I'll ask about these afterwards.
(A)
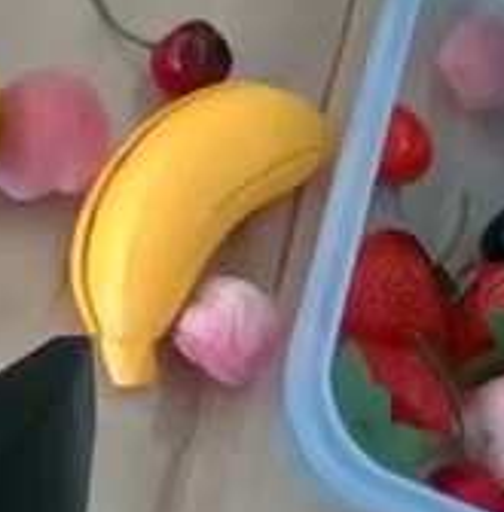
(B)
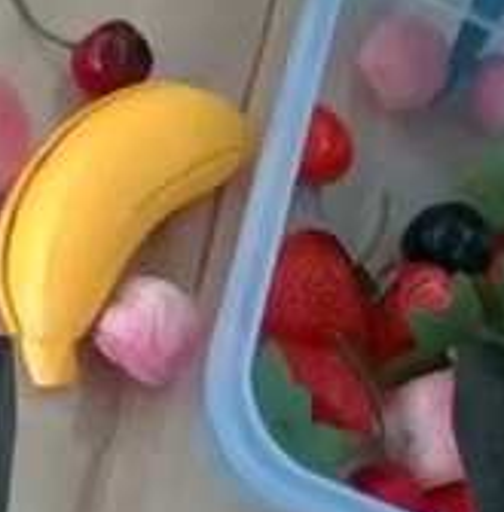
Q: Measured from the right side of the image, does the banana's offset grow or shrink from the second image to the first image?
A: shrink
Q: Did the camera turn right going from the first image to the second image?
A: yes
